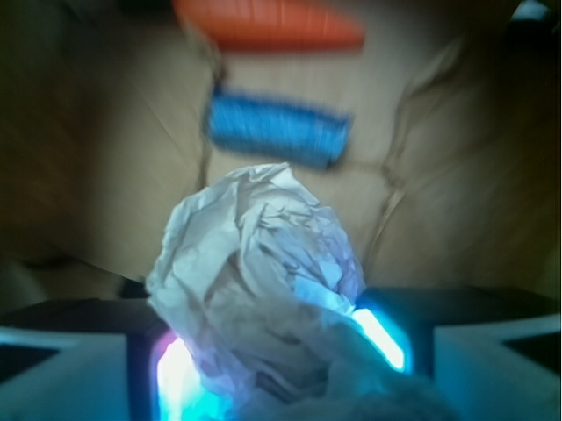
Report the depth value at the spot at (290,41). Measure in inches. 5.5 in
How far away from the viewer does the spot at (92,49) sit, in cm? 16.8 cm
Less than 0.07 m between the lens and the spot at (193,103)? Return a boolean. false
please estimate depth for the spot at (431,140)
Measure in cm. 14.0 cm
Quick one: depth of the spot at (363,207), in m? 0.155 m
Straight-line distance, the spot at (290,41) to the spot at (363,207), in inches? 3.7 in
